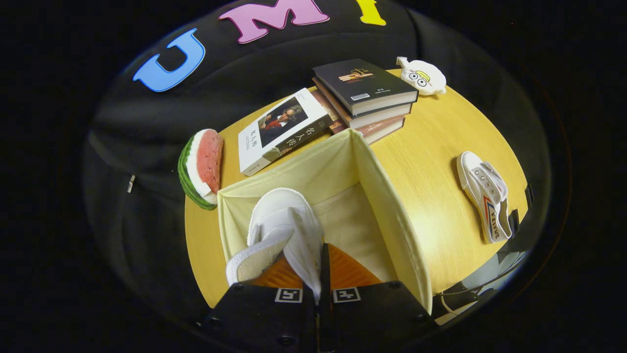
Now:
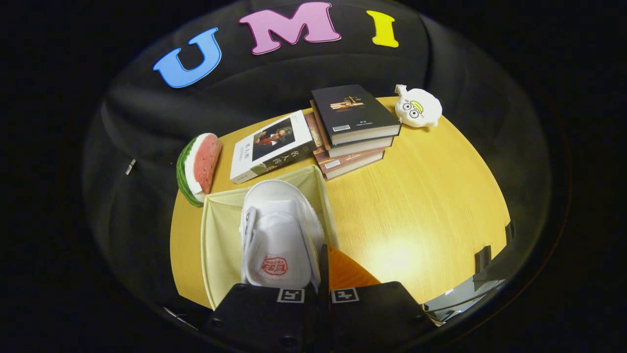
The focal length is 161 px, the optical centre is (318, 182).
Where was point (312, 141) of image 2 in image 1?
[327, 115]
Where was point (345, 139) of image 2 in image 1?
[365, 109]
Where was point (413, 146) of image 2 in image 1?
[428, 113]
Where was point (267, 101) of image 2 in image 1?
[263, 87]
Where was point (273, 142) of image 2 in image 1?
[282, 123]
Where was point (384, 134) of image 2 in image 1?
[402, 101]
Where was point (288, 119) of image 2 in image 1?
[293, 99]
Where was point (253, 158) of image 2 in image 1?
[263, 143]
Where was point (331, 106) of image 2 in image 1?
[340, 78]
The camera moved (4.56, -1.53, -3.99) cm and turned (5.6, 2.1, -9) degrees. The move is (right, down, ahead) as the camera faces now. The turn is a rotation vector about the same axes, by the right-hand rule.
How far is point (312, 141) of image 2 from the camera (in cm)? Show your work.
Same point in image 1: (327, 115)
Lens distortion: too large to triangulate
Depth ≈ 36.6 cm
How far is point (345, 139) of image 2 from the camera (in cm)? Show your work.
Same point in image 1: (365, 109)
Lens distortion: too large to triangulate
Depth ≈ 32.4 cm
